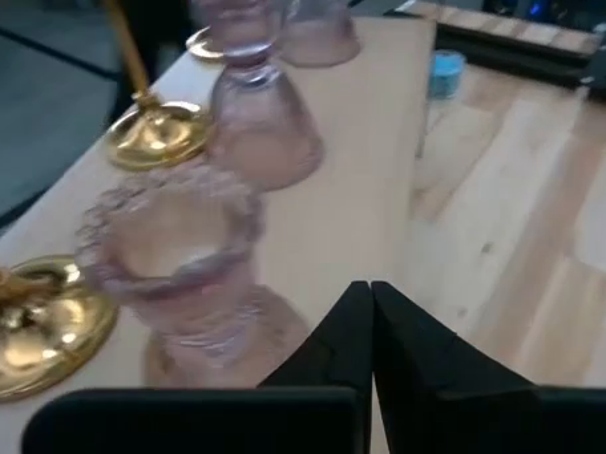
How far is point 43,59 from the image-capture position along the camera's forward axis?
2606 millimetres

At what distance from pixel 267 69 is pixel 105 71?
2.575 meters

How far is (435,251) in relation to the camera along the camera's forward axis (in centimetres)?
40.6

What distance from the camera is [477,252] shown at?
40.2 cm

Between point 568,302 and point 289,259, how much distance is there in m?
0.282

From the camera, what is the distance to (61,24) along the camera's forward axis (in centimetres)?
295.6

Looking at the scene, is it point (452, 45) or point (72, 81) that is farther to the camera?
point (72, 81)

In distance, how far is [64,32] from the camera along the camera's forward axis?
2.859m

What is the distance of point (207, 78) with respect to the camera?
353 millimetres

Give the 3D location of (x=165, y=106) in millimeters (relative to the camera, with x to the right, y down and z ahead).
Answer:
(-92, -81, 297)

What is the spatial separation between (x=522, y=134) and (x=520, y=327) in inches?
11.94

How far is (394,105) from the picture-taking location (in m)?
0.313

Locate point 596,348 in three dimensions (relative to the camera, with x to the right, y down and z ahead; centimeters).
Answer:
(23.5, 9.7, 32.6)

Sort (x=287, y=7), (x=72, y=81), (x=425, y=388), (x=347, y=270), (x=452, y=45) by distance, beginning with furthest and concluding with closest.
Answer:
(x=72, y=81), (x=452, y=45), (x=287, y=7), (x=347, y=270), (x=425, y=388)

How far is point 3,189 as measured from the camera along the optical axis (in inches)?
69.65

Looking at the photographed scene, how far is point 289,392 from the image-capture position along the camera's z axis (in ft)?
0.116

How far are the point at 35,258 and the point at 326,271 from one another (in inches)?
5.53

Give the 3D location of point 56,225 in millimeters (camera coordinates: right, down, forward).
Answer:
(-128, -1, 233)

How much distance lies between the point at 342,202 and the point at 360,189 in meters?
0.016

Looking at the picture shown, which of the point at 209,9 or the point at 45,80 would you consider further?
the point at 45,80

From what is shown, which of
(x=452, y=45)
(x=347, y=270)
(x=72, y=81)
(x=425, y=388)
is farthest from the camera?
(x=72, y=81)

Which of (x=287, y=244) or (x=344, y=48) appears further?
(x=344, y=48)

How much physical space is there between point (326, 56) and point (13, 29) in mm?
3365
